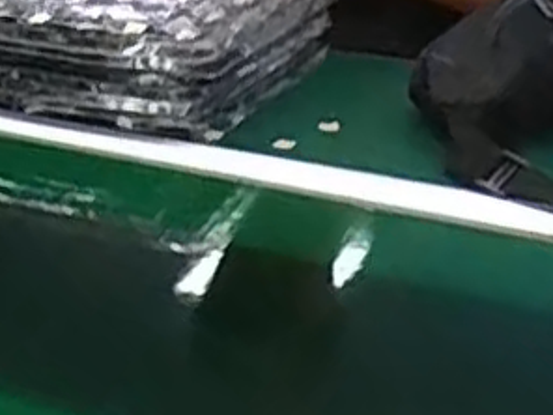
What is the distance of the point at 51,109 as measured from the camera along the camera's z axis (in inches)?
37.88

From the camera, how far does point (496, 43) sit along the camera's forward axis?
2.867 feet

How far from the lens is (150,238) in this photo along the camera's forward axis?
100.7 cm

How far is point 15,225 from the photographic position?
104.4cm

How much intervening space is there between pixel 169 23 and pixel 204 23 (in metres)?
0.030

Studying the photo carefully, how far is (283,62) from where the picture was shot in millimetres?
1036

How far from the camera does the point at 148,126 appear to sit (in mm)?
937

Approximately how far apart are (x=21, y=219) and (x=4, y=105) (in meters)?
0.119

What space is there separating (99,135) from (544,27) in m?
0.387

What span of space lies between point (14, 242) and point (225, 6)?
0.307m

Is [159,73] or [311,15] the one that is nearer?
[159,73]

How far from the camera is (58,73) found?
935 mm

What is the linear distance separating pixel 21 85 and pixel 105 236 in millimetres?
157

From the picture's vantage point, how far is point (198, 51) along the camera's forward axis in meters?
0.908

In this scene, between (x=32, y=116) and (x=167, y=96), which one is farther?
(x=32, y=116)

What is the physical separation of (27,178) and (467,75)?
0.428m

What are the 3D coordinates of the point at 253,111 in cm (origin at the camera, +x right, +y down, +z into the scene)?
(-2.1, -8.5, 98.1)

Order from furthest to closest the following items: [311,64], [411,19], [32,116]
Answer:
[411,19] → [311,64] → [32,116]

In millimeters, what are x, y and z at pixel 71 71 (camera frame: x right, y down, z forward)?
(-175, -116, 933)

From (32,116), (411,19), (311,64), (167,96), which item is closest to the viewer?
(167,96)

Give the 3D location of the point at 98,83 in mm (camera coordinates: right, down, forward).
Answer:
(-150, -105, 924)

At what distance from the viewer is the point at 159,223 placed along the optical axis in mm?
988

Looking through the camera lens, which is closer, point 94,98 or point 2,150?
point 94,98
